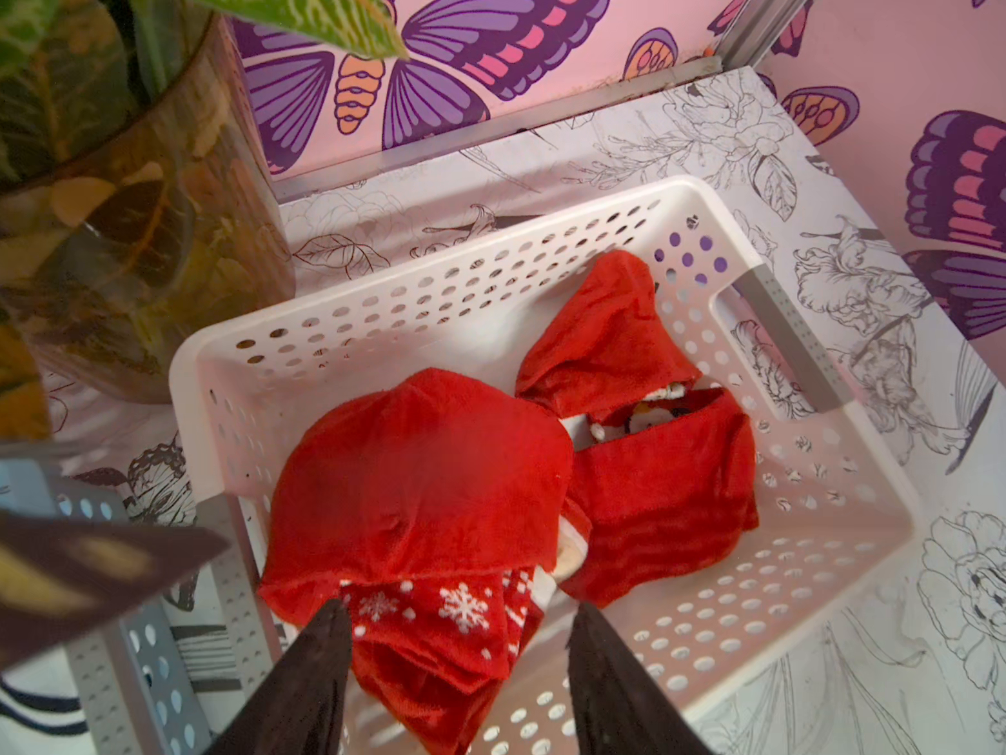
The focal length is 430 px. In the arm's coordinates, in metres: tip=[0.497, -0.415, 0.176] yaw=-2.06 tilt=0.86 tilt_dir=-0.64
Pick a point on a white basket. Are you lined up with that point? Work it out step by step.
White basket: pixel (458, 310)
Going straight down, the gripper lands at: (420, 594)
Gap right in the image ≈ 0.019 m
Gap up in the image ≈ 0.147 m
Image right, in the arm's axes = (cos(yaw), sin(yaw)) = (cos(-2.06), sin(-2.06)) = (-0.470, -0.883)
Image up, in the arm's axes = (-sin(yaw), cos(yaw)) = (0.883, -0.470)
Move = gap right · image right + gap up · image up = 0.019 · (-0.470, -0.883) + 0.147 · (0.883, -0.470) = (0.121, -0.086) m
Goal = tip + move = (0.497, -0.415) + (0.121, -0.086) = (0.618, -0.501) m
Length of the move = √(0.121² + (-0.086)²) = 0.148 m
Lined up (within 0.02 m)? 0.148 ≥ 0.02, so no
